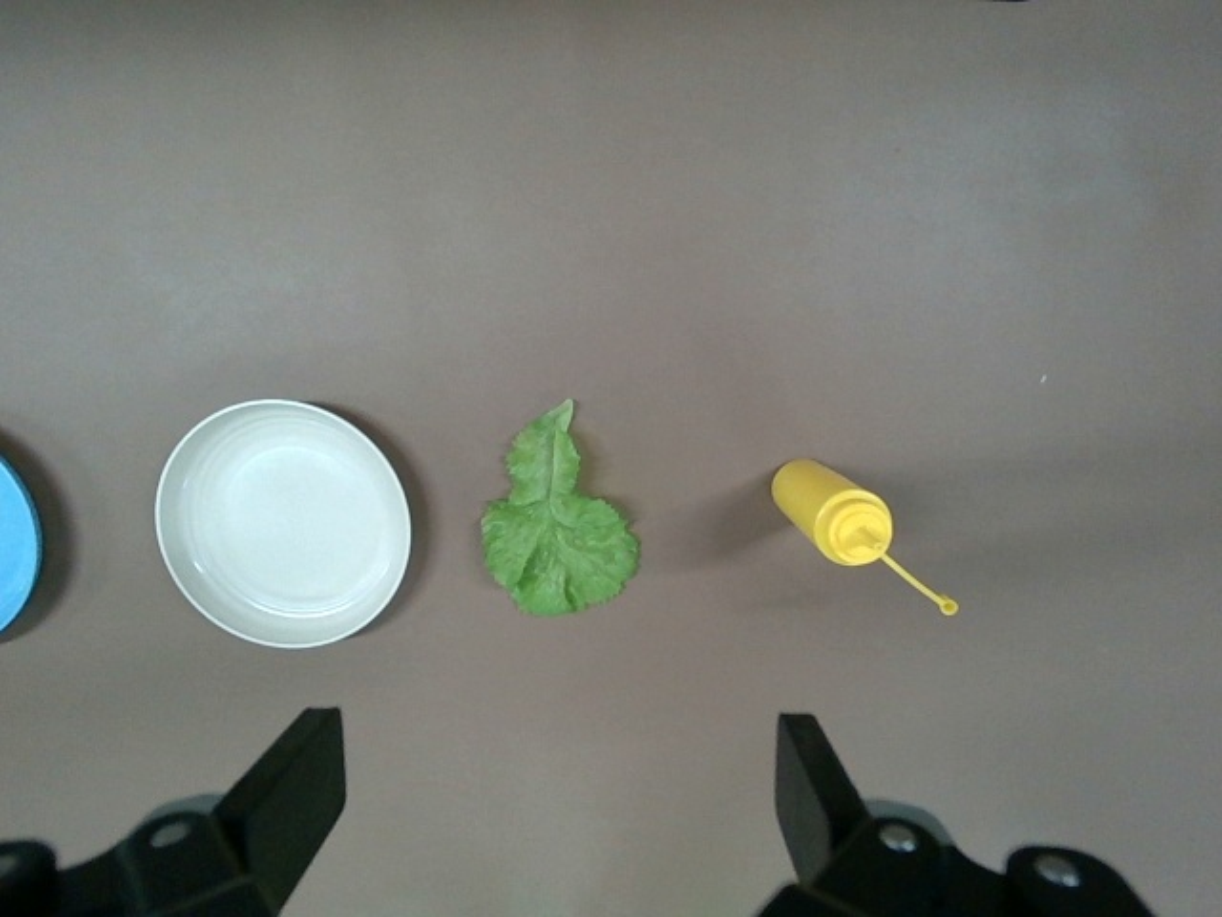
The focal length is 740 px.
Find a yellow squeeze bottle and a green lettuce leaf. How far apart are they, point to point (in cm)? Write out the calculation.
Yellow squeeze bottle: pixel (842, 516), depth ≈ 43.7 cm
Green lettuce leaf: pixel (562, 549), depth ≈ 57.9 cm
Gap in the image plane ≈ 18.0 cm
Depth gap = 57.9 - 43.7 = 14.2 cm
Straight-line distance = √(gap in the image plane² + depth gap²) = √(18.0² + 14.2²) = 22.9 cm
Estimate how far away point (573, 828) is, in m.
0.64
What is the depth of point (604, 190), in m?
0.55
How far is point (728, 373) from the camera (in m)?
0.57
